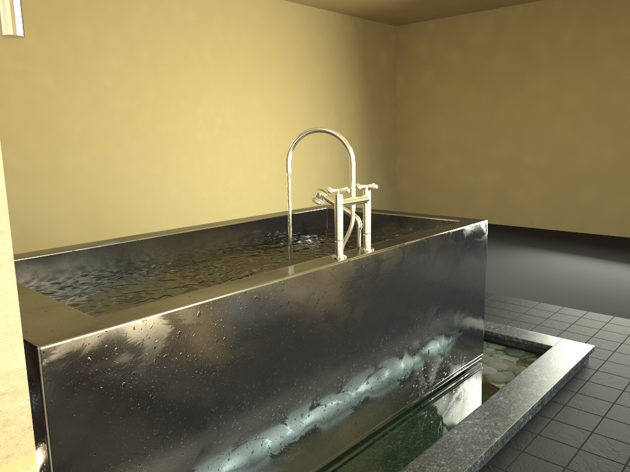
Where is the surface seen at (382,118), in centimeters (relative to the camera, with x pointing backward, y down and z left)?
(-760, -152, -94)

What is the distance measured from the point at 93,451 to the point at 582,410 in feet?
6.50

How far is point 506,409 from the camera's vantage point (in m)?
2.19

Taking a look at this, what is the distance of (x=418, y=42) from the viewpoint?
7424mm

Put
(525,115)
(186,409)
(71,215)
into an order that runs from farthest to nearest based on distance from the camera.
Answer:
(525,115)
(71,215)
(186,409)

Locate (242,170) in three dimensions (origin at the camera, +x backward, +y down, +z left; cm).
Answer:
(-584, -61, 78)

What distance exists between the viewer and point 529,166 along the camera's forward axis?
21.8ft

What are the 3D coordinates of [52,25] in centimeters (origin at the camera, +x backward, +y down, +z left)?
(-428, -159, 206)

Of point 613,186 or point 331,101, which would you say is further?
point 331,101

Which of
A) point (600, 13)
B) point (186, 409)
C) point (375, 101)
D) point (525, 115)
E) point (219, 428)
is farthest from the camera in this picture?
point (375, 101)

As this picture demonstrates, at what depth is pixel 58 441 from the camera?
1.21 m

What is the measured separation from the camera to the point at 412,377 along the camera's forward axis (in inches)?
90.9

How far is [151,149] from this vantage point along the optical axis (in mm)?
5027

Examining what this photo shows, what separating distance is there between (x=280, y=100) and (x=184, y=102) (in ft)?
4.17

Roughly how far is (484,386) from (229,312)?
59.8 inches

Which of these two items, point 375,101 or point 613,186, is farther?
point 375,101

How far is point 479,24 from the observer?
22.4 feet

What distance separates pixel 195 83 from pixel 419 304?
382 centimetres

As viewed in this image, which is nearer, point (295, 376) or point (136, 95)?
point (295, 376)

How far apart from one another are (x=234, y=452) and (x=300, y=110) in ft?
17.1

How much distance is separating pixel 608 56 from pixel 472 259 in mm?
4550

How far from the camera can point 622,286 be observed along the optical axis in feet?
13.6

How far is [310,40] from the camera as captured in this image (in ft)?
21.0
